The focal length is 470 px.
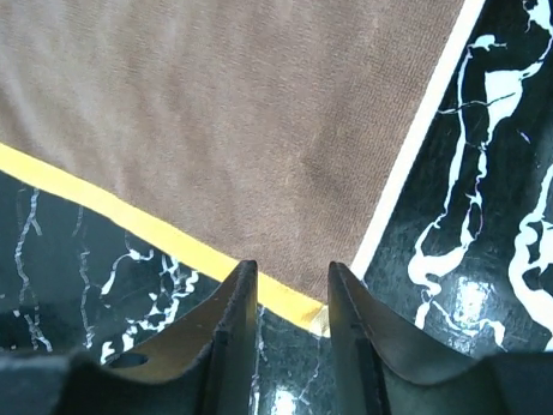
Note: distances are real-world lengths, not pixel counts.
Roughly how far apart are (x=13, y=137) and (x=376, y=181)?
7.85 inches

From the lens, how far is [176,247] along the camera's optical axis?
0.786 feet

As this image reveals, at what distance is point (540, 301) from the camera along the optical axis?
7.20 inches

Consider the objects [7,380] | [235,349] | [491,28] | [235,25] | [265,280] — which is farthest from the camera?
[265,280]

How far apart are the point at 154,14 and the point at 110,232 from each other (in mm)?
121

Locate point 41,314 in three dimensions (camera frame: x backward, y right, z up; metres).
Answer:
(-0.311, -0.154, -0.070)

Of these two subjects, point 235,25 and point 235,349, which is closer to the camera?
point 235,349

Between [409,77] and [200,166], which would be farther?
[200,166]

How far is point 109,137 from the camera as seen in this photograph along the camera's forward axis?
24.2 cm

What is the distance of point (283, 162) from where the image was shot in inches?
8.06

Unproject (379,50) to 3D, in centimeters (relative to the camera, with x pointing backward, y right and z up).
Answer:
(-17.8, 3.9, 6.0)

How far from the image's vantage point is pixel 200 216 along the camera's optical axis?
8.97 inches

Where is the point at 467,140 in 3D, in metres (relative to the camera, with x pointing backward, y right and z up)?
(-0.180, 0.074, 0.026)

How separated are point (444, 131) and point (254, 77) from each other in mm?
81

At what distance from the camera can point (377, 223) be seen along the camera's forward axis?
198mm

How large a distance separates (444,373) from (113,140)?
8.44 inches

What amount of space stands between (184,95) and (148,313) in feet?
0.424

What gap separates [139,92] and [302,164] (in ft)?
0.287

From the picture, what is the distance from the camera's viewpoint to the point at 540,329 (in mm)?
185

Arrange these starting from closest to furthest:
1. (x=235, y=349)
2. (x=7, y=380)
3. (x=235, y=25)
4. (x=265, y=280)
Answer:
1. (x=7, y=380)
2. (x=235, y=349)
3. (x=235, y=25)
4. (x=265, y=280)

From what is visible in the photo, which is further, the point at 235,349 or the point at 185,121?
the point at 185,121

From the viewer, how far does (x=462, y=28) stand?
168 mm

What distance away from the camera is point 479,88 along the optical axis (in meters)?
0.174
